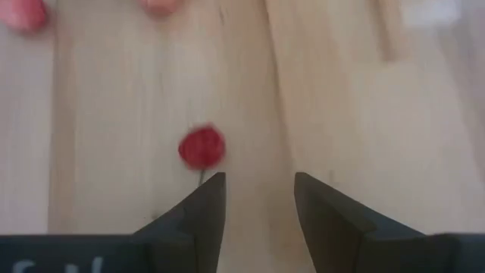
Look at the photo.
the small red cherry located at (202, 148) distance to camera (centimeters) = 13.1
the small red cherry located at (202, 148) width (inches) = 1.0
